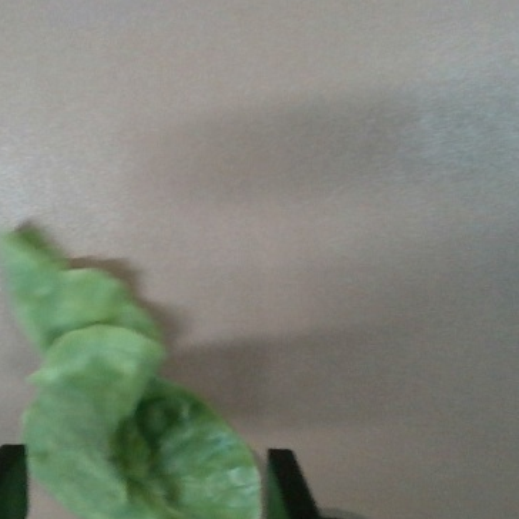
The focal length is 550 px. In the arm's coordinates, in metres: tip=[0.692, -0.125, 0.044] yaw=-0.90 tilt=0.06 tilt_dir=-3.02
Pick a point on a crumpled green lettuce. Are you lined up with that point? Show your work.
Crumpled green lettuce: pixel (134, 459)
Where the gripper would land: (153, 451)
Error right in the image: about -0.006 m
Error up in the image: about -0.001 m
Image right, in the arm's axes = (cos(yaw), sin(yaw)) = (cos(-0.90), sin(-0.90)) = (0.622, -0.783)
Image up, in the arm's axes = (-sin(yaw), cos(yaw)) = (0.783, 0.622)
Move = error right * image right + error up * image up = -0.006 * (0.622, -0.783) + (-0.001) * (0.783, 0.622) = (-0.005, 0.004) m
New position = tip + move = (0.692, -0.125) + (-0.005, 0.004) = (0.687, -0.121) m
Length of the move = sqrt((-0.005)^2 + 0.004^2) = 0.006 m
Lined up (within 0.02 m)? 0.006 < 0.02, so yes
